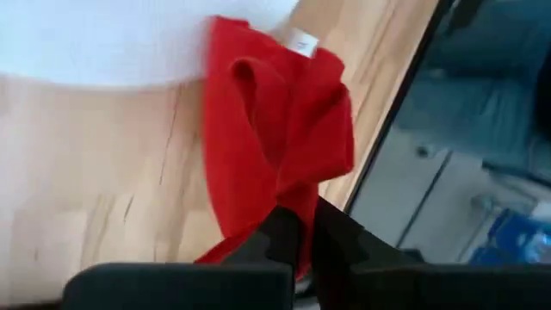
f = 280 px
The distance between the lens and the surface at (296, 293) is 41.9 cm.
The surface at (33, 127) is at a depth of 19.2 cm.
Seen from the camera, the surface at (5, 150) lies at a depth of 19.0 cm.
